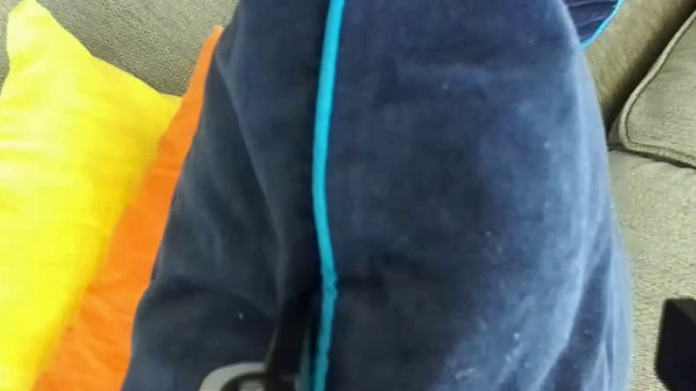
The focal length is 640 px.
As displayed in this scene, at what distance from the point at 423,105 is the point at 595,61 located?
75.0 centimetres

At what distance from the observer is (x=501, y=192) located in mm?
145

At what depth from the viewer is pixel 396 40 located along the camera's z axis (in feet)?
0.49

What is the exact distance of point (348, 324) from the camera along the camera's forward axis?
0.487 feet

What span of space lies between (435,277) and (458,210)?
0.02 metres

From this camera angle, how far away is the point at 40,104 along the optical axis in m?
0.48

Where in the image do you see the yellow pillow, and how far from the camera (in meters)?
[24,228], 0.466 meters

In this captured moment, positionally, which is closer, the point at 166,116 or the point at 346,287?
the point at 346,287

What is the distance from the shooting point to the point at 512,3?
15.0cm

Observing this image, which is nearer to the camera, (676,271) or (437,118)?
(437,118)

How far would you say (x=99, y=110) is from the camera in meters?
0.49

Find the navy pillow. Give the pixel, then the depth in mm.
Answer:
(453,183), 146 mm

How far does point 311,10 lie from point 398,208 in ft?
0.17

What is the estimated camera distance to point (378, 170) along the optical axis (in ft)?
0.49

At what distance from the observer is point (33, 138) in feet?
1.55

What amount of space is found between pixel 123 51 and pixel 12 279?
204mm

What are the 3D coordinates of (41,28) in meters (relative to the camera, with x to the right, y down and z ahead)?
(-0.229, -0.125, 0.500)

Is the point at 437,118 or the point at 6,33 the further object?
the point at 6,33

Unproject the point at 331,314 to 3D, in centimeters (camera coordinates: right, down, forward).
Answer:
(-0.4, 2.8, 15.1)
